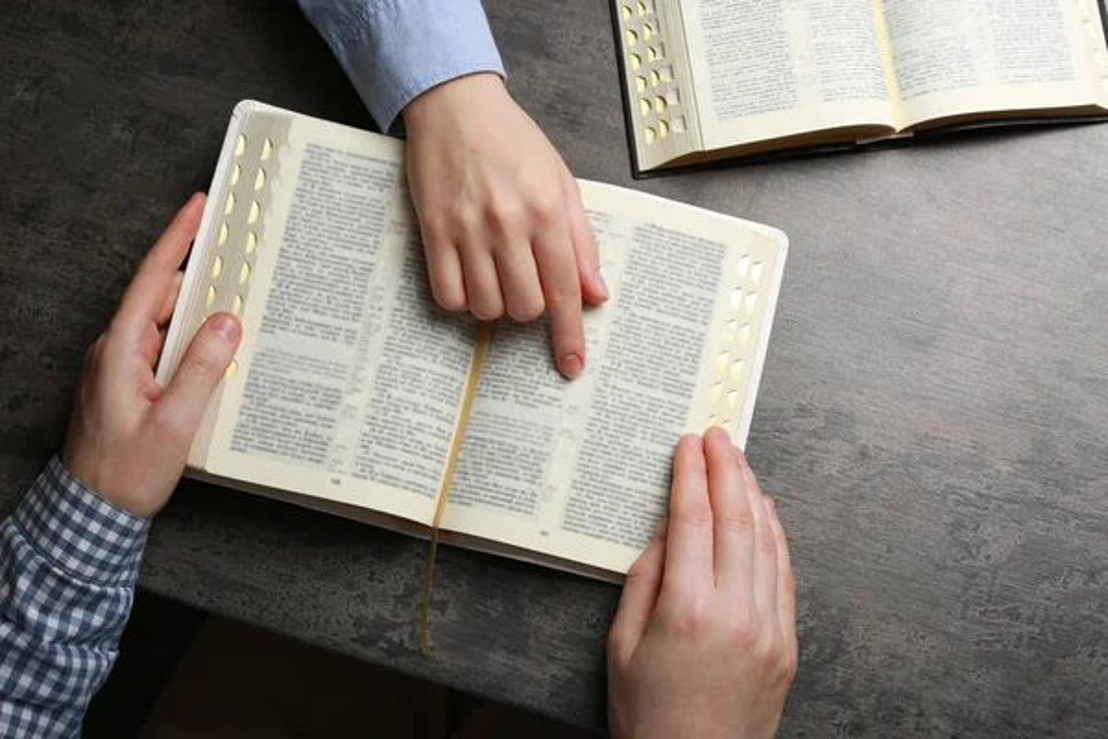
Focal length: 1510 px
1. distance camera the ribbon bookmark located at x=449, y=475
About 76.3 centimetres from the camera.
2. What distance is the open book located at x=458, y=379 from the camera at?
About 76.2 centimetres.
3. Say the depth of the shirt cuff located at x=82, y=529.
Around 75.3 centimetres.
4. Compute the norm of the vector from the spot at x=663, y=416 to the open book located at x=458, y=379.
That's roughly 10.6 centimetres.
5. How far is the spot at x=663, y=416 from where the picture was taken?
Around 76.7 centimetres.
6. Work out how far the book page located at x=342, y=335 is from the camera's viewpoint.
About 76.2 centimetres from the camera.
